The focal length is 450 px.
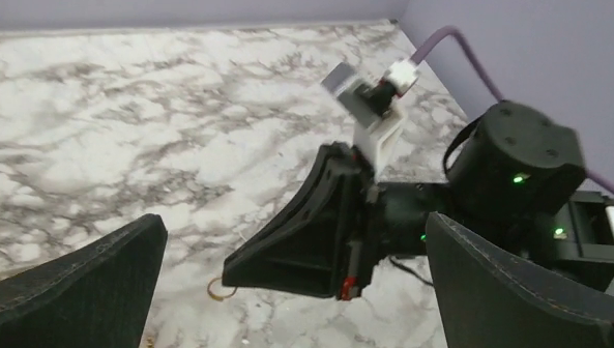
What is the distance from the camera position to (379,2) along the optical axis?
3.260ft

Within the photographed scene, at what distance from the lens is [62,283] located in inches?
3.50

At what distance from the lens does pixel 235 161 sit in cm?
66.7

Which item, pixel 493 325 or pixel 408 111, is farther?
pixel 408 111

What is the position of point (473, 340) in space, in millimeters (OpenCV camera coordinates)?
(40, 39, 106)

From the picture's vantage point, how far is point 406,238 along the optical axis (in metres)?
0.314

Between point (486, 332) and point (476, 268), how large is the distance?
1.4cm

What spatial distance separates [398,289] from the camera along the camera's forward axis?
0.641 meters

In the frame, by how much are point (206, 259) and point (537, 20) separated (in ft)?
2.338

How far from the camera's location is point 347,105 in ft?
0.958

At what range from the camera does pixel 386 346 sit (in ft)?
1.923

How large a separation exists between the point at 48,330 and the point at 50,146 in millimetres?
572

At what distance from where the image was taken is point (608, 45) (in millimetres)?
716

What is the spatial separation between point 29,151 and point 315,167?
0.423m

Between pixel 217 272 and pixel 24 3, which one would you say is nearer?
pixel 217 272

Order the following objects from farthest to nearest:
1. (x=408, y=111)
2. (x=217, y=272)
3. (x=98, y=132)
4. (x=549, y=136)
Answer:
(x=408, y=111), (x=98, y=132), (x=217, y=272), (x=549, y=136)

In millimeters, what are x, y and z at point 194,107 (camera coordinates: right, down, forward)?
(-175, -104, 697)
